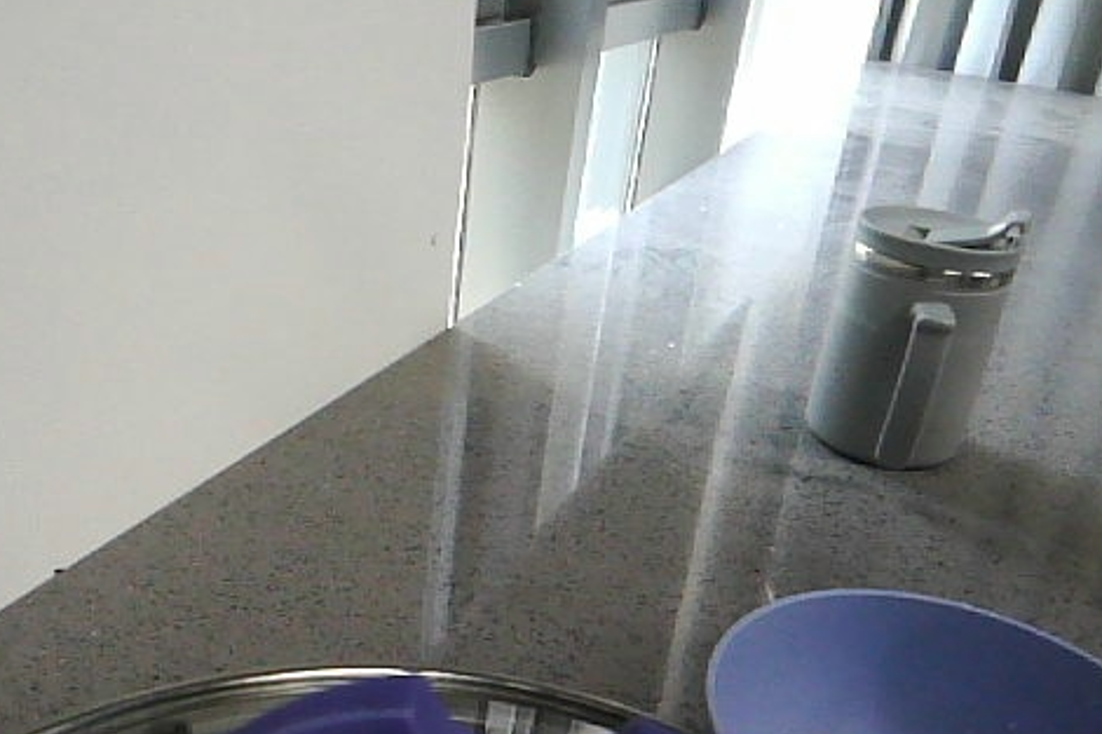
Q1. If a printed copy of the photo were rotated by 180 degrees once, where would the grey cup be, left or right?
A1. left

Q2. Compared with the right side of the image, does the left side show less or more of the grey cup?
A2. less

